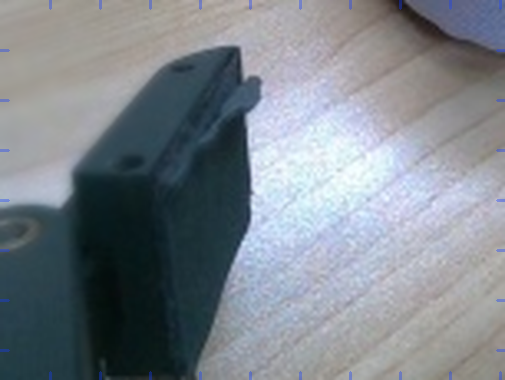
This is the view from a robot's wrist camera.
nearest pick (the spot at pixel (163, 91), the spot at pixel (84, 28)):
the spot at pixel (163, 91)
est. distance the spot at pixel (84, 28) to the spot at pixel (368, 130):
5.6cm
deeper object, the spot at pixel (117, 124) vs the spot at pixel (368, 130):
the spot at pixel (368, 130)
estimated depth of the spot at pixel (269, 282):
12.4cm
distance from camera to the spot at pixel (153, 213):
7.4cm
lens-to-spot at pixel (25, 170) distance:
12.8cm
